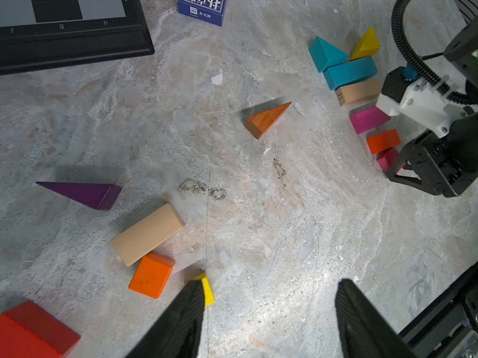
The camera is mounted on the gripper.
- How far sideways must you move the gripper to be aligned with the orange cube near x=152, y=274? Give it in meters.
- left: 0.110 m
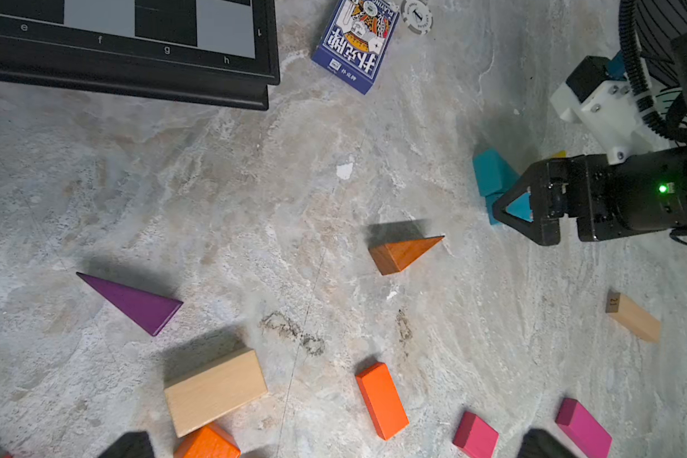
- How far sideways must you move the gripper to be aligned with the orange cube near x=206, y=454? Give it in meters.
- left: 0.076 m
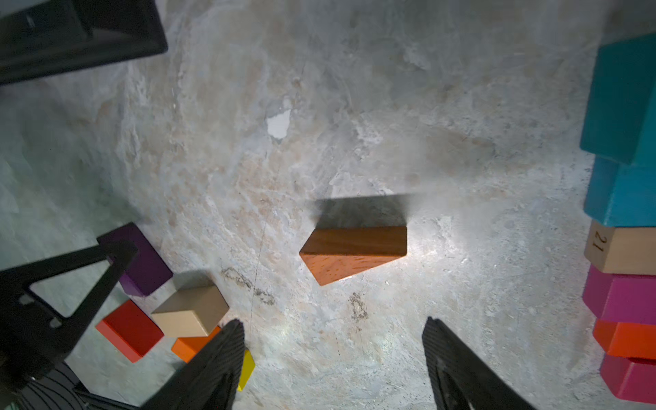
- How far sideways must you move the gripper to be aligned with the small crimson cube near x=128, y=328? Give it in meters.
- left: 0.228 m
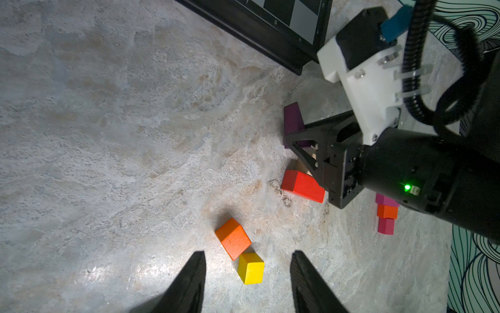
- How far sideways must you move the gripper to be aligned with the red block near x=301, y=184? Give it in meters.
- right: 0.078 m
